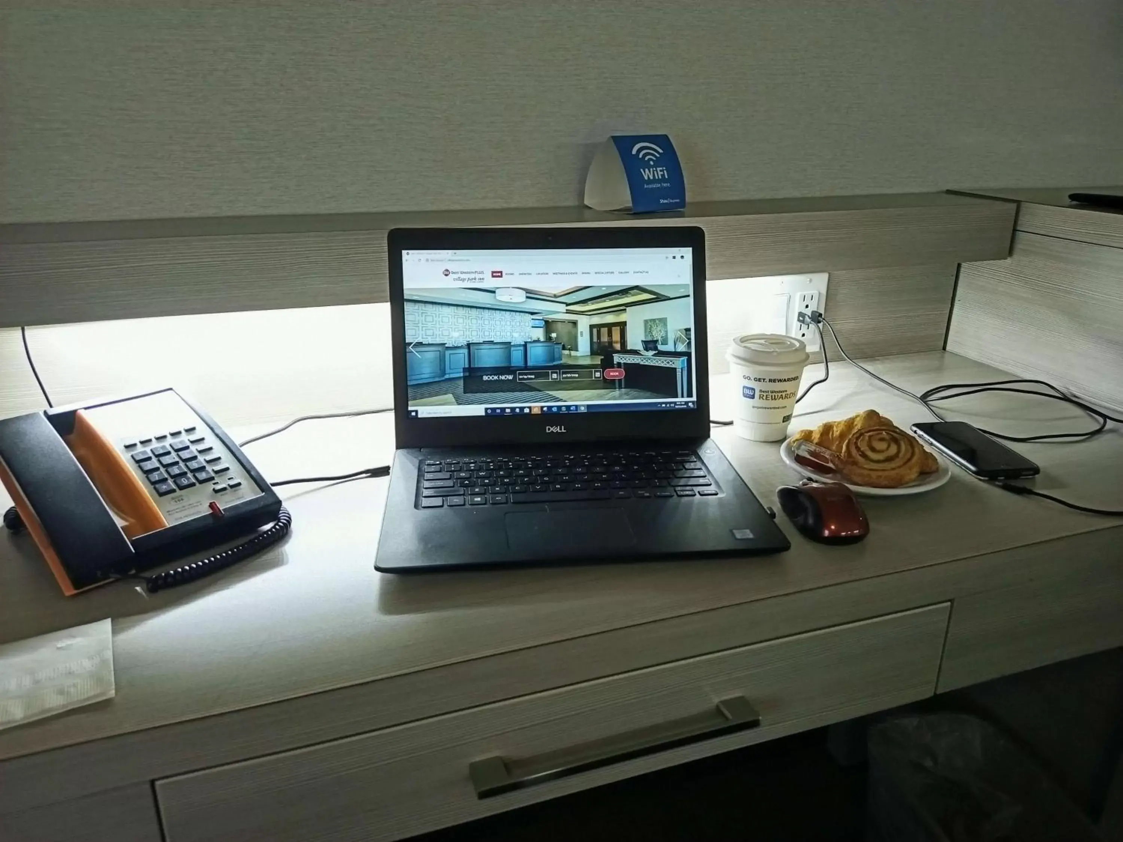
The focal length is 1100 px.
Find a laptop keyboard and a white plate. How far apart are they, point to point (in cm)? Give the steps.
Laptop keyboard: pixel (562, 477), depth ≈ 100.8 cm
White plate: pixel (865, 488), depth ≈ 100.2 cm
Offset across the image ≈ 27.6 cm
Depth offset = 100.8 - 100.2 = 0.6 cm
Total distance = √(offset across the image² + depth offset²) = √(27.6² + 0.6²) = 27.6 cm
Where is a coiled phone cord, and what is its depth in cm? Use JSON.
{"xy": [216, 560], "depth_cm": 90.4}
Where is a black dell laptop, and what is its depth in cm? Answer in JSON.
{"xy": [557, 401], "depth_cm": 106.8}
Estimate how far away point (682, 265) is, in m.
1.075
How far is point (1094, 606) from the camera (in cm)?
99.0
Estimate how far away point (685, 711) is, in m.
0.889
